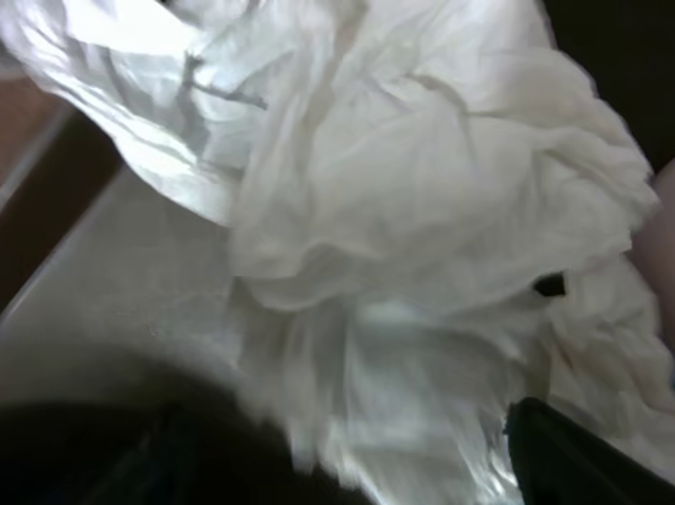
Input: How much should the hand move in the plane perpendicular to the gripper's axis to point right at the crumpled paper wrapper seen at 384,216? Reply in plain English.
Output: Move 0.9 cm right and 3.6 cm up to align with the crumpled paper wrapper seen at 384,216.
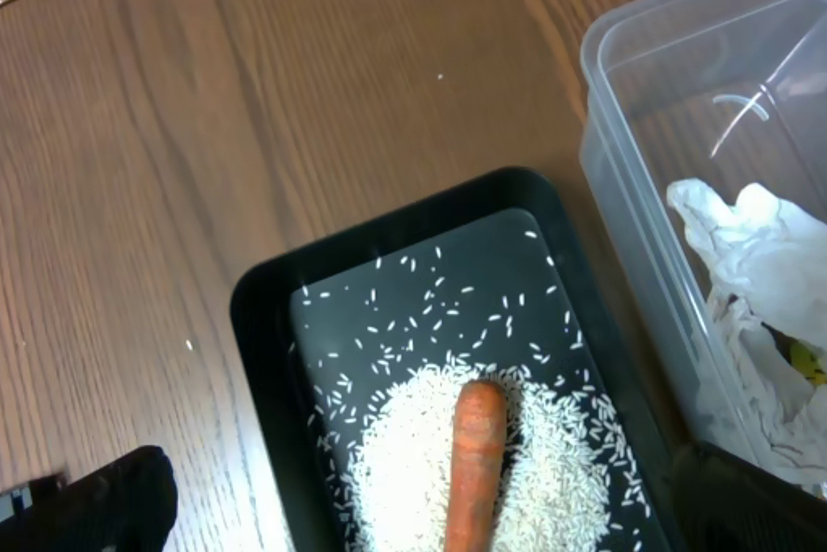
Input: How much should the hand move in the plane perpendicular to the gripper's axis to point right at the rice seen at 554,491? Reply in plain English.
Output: Move 7.3 cm right and 14.9 cm down to align with the rice seen at 554,491.
